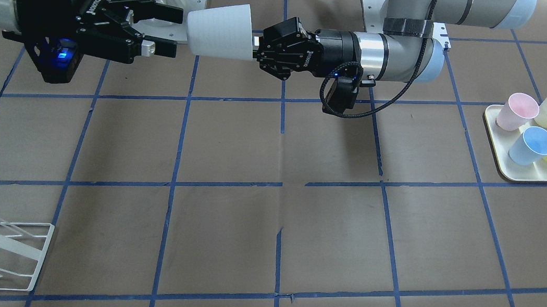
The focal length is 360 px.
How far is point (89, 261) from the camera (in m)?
0.747
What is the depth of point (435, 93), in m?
1.003
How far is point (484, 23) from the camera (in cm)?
57.3
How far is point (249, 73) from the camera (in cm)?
100.6
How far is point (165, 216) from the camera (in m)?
0.799
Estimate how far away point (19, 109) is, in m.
0.915
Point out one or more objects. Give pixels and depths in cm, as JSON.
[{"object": "white wire cup rack", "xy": [9, 255], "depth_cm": 74.4}]
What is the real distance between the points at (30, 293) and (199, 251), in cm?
32.5
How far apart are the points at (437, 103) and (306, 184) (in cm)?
42.9
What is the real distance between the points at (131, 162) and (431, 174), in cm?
72.1
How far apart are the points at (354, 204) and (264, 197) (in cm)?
20.7
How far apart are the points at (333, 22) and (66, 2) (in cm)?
79.7
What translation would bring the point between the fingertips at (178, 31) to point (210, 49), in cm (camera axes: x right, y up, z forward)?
4.4, -2.4, 0.0
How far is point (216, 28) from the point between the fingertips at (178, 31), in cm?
5.8
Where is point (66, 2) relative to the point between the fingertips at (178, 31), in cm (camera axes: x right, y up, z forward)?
-10.0, 1.3, -7.6
